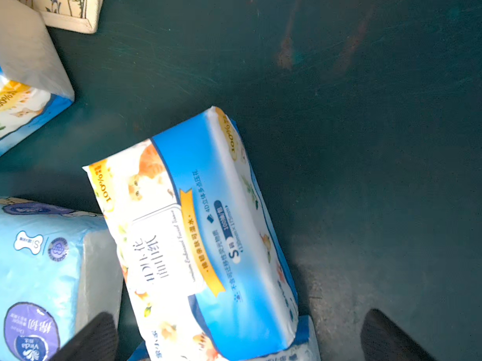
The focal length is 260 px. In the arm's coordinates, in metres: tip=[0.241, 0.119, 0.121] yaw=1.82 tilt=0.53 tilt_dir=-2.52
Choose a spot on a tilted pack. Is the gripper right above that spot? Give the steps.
Tilted pack: pixel (198, 242)
Spot straight below the gripper: (252, 285)
Offset right in the picture ≈ -0.029 m
Offset up in the picture ≈ 0.021 m
Picture right, in the arm's axes = (cos(yaw), sin(yaw)) = (cos(1.82), sin(1.82)) = (-0.247, 0.969)
Picture up, in the arm's axes = (-sin(yaw), cos(yaw)) = (-0.969, -0.247)
Move = offset right × picture right + offset up × picture up = -0.029 × (-0.247, 0.969) + 0.021 × (-0.969, -0.247) = (-0.013, -0.033) m
Target = tip + move = (0.241, 0.119) + (-0.013, -0.033) = (0.228, 0.086) m
Distance to move = √((-0.013)² + (-0.033)²) = 0.035 m
Lined up (within 0.02 m)? 0.035 ≥ 0.02, so no
